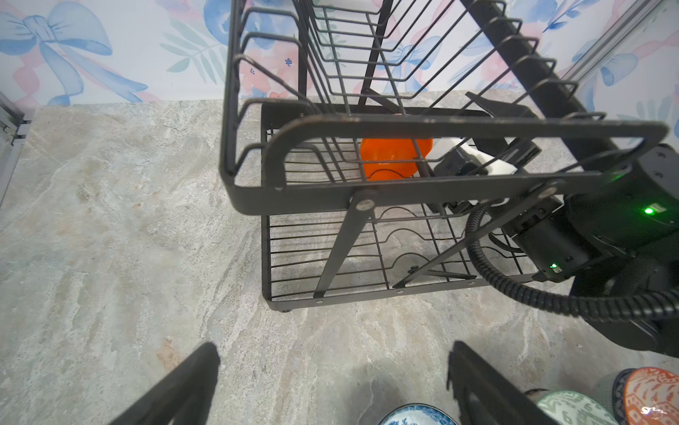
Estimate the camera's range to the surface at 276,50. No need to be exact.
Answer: 411 millimeters.
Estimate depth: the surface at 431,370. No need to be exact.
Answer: 300 millimeters.
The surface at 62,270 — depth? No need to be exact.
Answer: 284 millimeters.
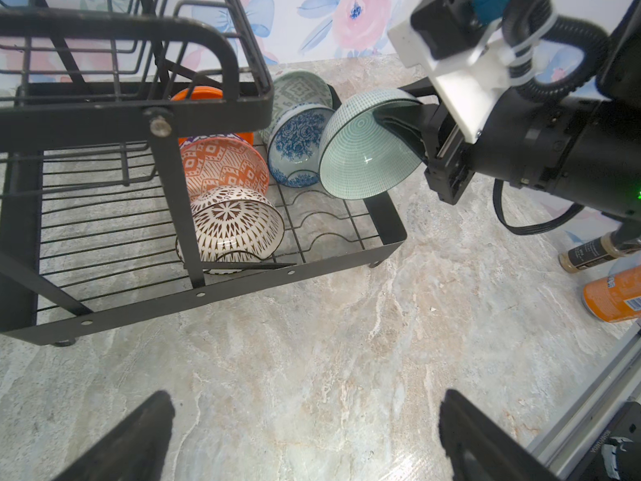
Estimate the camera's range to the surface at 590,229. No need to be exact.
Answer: 576 millimeters.
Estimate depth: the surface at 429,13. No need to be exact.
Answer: 149 millimeters.
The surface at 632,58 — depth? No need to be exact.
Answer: 144 millimeters.
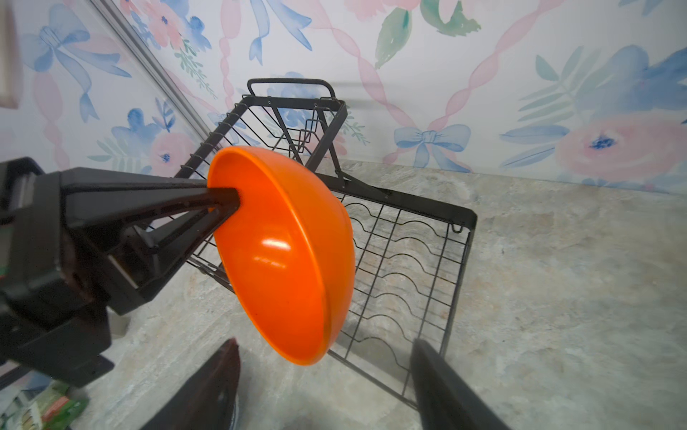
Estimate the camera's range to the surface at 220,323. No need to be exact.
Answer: 488 millimeters.
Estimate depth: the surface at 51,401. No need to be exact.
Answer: 463 millimeters.
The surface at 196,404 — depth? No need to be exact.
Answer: 60 millimeters.
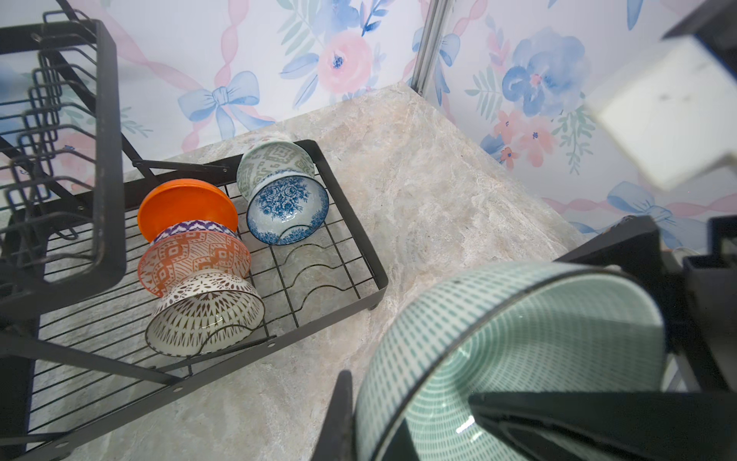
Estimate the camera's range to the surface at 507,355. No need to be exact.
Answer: 116 millimeters.
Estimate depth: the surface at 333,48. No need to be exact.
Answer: 539 millimeters.
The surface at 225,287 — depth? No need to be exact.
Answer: 266 millimeters.
